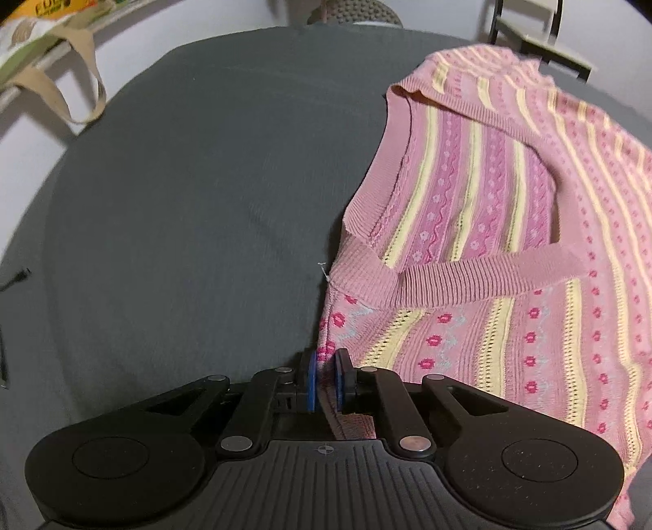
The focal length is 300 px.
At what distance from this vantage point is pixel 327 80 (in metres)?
0.300

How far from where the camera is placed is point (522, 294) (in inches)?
6.58

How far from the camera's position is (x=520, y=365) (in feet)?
0.478

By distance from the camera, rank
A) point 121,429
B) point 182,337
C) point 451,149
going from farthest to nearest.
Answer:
point 451,149 > point 182,337 > point 121,429

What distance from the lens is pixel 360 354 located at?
0.156 meters

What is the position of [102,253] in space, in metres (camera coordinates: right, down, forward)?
(-0.182, -0.027, 0.201)

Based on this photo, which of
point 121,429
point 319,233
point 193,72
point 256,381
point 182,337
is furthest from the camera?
point 193,72

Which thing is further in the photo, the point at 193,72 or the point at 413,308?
the point at 193,72

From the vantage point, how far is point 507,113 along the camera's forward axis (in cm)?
27.3

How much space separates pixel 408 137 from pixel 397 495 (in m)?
0.270

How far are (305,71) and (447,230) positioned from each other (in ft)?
0.893

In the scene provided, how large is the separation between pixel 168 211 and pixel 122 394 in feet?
0.459

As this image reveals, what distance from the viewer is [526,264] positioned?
17.6 cm

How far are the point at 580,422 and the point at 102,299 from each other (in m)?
0.325

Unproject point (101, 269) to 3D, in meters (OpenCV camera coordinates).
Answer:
(-0.176, -0.014, 0.194)

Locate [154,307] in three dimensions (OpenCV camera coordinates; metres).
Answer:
(-0.113, 0.013, 0.179)

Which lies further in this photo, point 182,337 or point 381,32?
point 381,32

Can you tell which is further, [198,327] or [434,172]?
[434,172]

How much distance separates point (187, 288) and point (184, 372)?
0.054 m

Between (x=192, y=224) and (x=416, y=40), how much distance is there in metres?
0.452

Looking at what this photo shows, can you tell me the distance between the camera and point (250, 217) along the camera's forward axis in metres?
0.209

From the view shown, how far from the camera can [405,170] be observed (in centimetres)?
22.3

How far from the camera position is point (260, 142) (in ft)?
0.814
